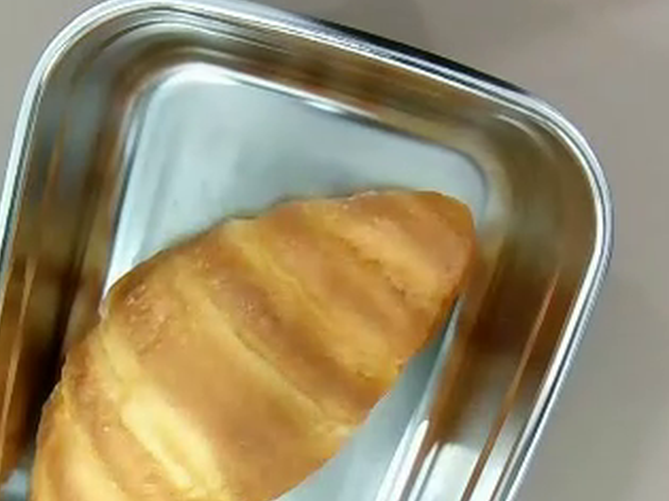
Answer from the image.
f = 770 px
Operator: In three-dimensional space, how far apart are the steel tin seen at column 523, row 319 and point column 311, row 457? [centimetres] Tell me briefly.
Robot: About 6.1 centimeters.
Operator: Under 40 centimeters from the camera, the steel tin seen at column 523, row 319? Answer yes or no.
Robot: yes
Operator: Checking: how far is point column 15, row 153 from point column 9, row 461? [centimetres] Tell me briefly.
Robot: Roughly 8.7 centimeters.
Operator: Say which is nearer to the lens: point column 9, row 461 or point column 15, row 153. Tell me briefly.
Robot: Point column 15, row 153 is nearer the lens.
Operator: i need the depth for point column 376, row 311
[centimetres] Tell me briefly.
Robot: Maybe 18.1 centimeters.
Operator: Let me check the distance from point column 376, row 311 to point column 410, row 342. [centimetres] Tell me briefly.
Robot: My estimate is 1.3 centimeters.
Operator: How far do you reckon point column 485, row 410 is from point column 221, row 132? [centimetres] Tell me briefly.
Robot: About 9.8 centimeters apart.
